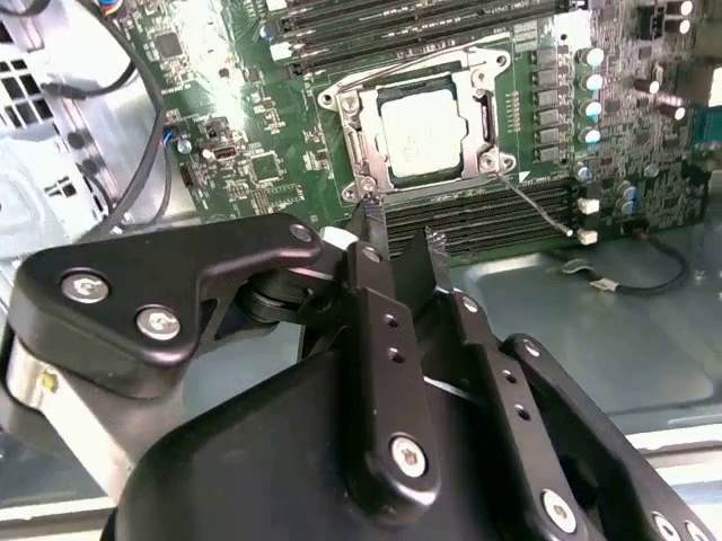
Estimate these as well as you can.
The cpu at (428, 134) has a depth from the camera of 24.4 centimetres.
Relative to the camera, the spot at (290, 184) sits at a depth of 26.9 centimetres.
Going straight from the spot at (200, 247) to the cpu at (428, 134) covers 18.3 centimetres.
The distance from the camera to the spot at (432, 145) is 24.7 centimetres.
